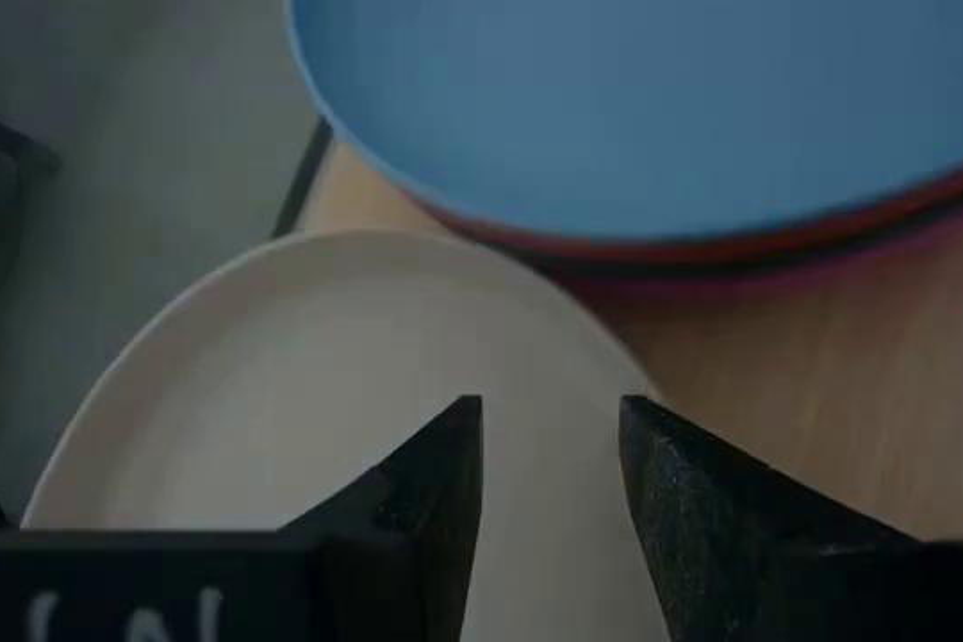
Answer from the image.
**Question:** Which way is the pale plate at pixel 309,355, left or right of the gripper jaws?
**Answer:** left

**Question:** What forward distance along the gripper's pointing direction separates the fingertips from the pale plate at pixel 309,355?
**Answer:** 42 mm

